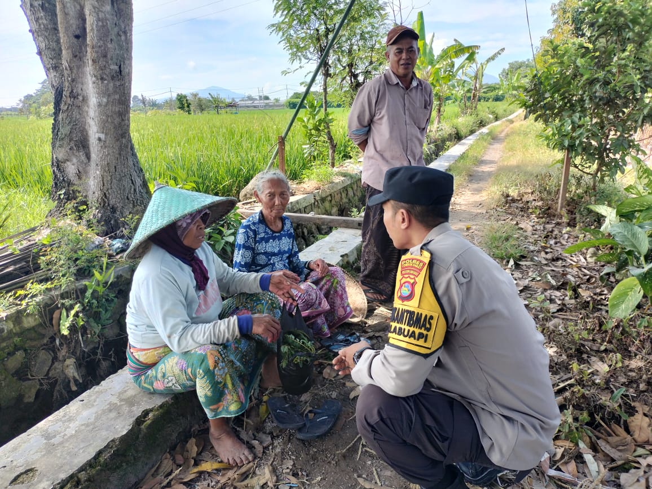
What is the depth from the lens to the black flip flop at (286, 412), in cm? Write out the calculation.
Opposite edges: (271, 396), (296, 429)
Actual size parallel to the image plane ≈ 21.5 cm
Apparent size = √((296 − 271)² + (429 − 396)²) = 41 px
Focal length ≈ 400 px
Distance = focal length × actual size ÷ apparent size = 400 × 21.5 ÷ 41 = 209.8 cm
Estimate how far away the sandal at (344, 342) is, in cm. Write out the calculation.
Opposite edges: (320, 343), (369, 340)
Actual size parallel to the image plane ≈ 33.5 cm
Apparent size = √((369 − 320)² + (343 − 340)²) = 49 px
Distance = focal length × actual size ÷ apparent size = 400 × 33.5 ÷ 49 = 273.5 cm
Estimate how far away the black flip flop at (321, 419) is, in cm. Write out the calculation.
Opposite edges: (332, 399), (308, 440)
Actual size parallel to the image plane ≈ 24.1 cm
Apparent size = √((332 − 308)² + (440 − 399)²) = 48 px
Distance = focal length × actual size ÷ apparent size = 400 × 24.1 ÷ 48 = 200.8 cm
